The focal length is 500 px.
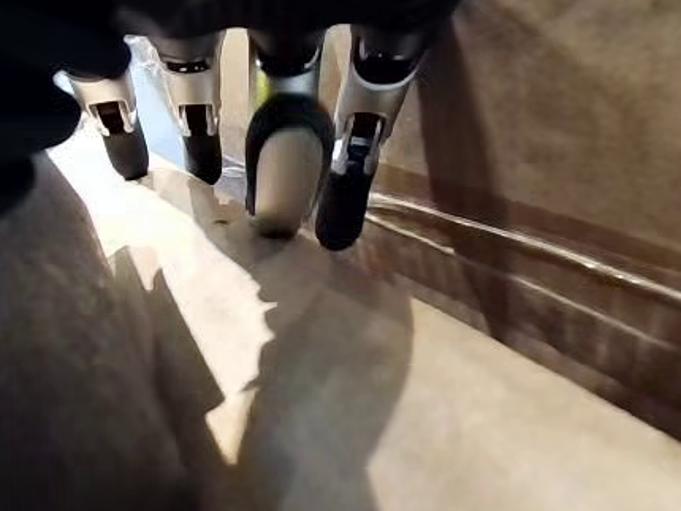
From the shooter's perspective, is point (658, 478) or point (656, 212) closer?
point (658, 478)

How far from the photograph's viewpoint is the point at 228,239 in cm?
14.4

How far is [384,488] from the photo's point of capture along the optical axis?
9.6 centimetres

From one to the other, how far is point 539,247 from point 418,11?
9.6 cm

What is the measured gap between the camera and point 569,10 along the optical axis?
0.128 meters

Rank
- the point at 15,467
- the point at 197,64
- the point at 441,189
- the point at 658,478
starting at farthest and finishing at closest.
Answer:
the point at 441,189 > the point at 197,64 > the point at 658,478 > the point at 15,467

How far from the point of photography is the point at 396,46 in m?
0.097

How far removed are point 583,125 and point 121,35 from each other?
0.381 feet

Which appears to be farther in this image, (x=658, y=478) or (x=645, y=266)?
(x=645, y=266)

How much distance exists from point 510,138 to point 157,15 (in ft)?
0.375

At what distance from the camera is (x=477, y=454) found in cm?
9.8

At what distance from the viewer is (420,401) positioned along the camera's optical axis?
10.4 cm

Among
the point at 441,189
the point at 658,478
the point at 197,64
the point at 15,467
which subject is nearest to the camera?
the point at 15,467

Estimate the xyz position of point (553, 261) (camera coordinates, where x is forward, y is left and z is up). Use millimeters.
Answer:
(157, -60, -2)

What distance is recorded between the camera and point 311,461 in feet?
0.327

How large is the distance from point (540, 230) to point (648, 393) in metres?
0.052

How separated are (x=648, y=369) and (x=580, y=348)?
0.017 metres

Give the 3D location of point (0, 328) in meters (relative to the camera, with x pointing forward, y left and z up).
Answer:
(0.092, 0.069, -0.015)

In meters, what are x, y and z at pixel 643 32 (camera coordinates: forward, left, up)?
(0.121, -0.064, 0.048)

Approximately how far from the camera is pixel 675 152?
0.127m

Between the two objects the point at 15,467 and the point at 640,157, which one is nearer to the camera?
the point at 15,467

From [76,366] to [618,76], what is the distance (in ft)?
0.456

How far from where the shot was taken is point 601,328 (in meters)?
0.156
